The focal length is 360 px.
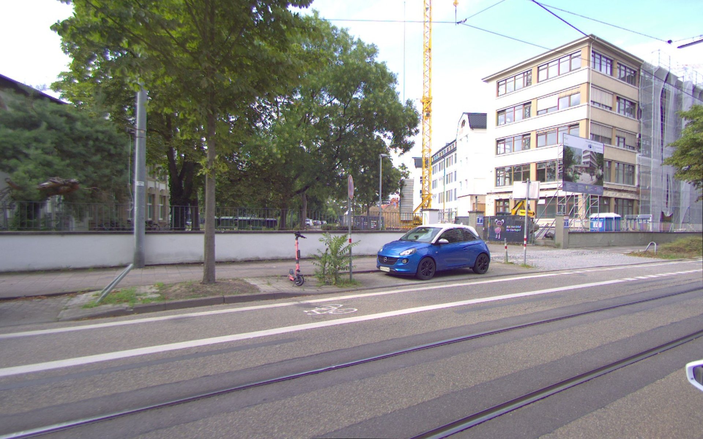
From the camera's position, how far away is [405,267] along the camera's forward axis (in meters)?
9.64

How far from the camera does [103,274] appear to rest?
8.71 metres

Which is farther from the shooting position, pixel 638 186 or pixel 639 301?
pixel 638 186

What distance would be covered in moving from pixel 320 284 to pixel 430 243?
133 inches

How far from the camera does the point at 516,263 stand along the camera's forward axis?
12.7 m

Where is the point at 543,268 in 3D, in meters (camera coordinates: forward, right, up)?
(12.26, 6.45, -1.52)

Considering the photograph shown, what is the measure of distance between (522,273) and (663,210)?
50.4m

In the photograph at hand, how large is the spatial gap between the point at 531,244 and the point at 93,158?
75.8 ft

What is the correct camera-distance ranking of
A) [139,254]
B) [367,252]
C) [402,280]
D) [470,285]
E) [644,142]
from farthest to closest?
[644,142]
[367,252]
[139,254]
[402,280]
[470,285]

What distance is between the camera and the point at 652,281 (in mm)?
9189

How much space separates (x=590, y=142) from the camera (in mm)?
24367

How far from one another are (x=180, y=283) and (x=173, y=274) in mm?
1872

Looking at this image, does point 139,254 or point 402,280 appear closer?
point 402,280

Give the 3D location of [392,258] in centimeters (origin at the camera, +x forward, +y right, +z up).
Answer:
(993, 105, -97)

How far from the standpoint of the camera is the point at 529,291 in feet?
25.3

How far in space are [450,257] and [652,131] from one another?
49535 mm

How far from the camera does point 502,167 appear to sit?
49821mm

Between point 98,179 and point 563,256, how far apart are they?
66.4ft

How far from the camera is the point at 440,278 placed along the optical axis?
32.4 ft

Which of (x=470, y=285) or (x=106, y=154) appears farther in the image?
(x=106, y=154)

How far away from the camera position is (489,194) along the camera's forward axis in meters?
50.2

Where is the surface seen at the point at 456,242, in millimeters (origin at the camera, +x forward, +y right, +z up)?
(10486, 2966, -572)

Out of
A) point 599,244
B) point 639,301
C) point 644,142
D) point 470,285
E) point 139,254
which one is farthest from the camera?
point 644,142
